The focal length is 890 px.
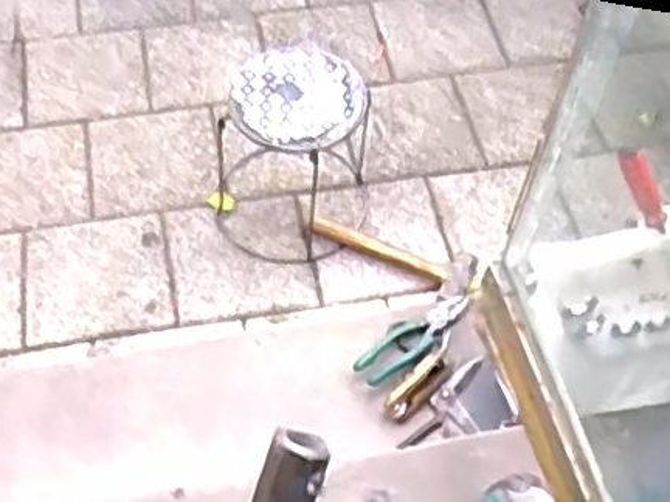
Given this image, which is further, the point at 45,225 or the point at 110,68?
the point at 110,68

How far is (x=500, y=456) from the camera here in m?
1.031

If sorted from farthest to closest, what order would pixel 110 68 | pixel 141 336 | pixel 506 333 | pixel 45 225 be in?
pixel 110 68 > pixel 45 225 > pixel 141 336 > pixel 506 333

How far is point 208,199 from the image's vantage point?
5.366ft

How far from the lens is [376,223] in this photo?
5.328ft

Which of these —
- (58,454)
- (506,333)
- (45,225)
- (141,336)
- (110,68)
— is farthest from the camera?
(110,68)

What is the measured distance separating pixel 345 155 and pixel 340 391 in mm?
617

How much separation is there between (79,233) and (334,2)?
81.6cm

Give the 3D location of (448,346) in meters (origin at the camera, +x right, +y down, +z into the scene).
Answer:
(0.158, 0.133, 1.245)

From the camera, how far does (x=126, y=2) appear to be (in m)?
1.995

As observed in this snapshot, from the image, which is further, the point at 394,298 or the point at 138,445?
the point at 394,298

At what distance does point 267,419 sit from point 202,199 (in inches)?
22.41

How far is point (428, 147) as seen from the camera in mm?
1724

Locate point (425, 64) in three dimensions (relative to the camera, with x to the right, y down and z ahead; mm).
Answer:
(192, -397, 1898)

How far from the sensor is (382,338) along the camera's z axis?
1246mm

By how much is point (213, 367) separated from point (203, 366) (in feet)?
0.046

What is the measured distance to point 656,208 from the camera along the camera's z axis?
963 millimetres

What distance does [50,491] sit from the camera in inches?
45.20

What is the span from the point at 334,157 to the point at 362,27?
1.343ft

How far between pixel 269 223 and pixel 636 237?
78.4 cm

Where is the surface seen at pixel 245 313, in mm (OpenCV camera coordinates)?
(-153, 108, 1515)

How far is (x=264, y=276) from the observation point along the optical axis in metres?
1.554
